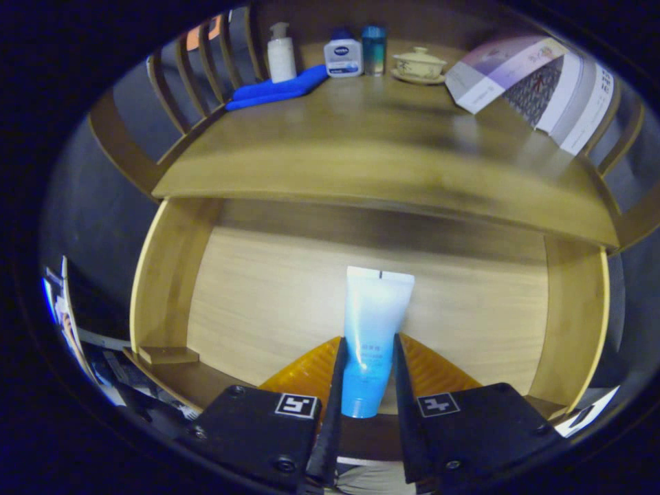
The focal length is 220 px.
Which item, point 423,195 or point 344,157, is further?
point 344,157

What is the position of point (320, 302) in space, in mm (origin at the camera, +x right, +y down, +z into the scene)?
(-13, 70, 244)

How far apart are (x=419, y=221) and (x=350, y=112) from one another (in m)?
0.175

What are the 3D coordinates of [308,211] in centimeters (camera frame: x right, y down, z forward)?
(-3.0, -5.5, 29.2)

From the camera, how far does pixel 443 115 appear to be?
0.180 metres

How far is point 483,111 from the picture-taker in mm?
181

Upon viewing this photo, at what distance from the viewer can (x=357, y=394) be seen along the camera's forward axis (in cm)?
11.4

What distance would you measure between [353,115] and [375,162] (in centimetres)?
9.7

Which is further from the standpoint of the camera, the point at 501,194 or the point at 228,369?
the point at 228,369

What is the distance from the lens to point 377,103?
20.5 centimetres

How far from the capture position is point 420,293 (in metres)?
0.226

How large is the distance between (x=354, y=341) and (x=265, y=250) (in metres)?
0.187

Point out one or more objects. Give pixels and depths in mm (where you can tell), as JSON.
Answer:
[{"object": "tube", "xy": [372, 330], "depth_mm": 138}, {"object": "pump bottle", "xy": [281, 51]}, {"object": "drawer", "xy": [236, 302], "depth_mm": 255}]

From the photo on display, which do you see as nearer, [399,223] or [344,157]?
[344,157]

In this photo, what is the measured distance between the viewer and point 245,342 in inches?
9.13

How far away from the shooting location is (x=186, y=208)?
0.242 meters

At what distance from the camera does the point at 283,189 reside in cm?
16.2

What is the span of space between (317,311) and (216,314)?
13.9 centimetres
